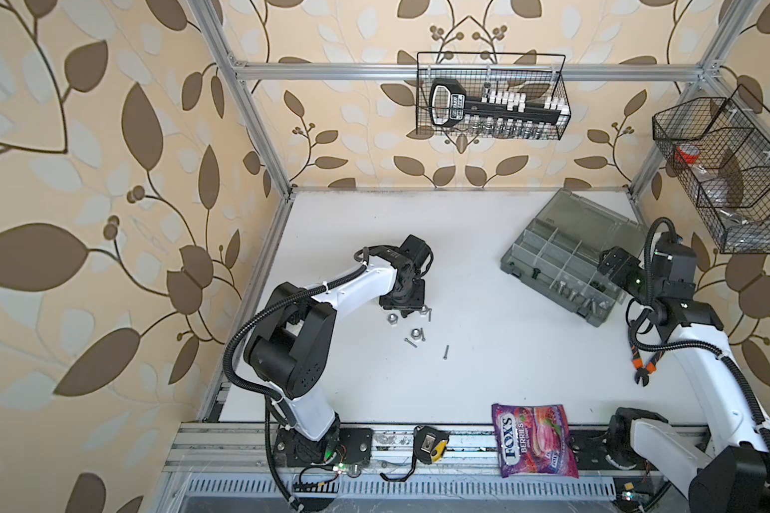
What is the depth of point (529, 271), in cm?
102.1
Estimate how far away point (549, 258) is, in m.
1.051
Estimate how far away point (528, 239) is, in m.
1.072
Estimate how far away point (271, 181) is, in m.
1.210
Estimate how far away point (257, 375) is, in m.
0.498
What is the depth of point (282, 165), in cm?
120.1
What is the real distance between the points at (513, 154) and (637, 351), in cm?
64.1
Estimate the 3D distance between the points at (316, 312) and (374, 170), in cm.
78.9
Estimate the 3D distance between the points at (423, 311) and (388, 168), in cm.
49.7
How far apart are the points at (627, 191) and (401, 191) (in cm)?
76.0
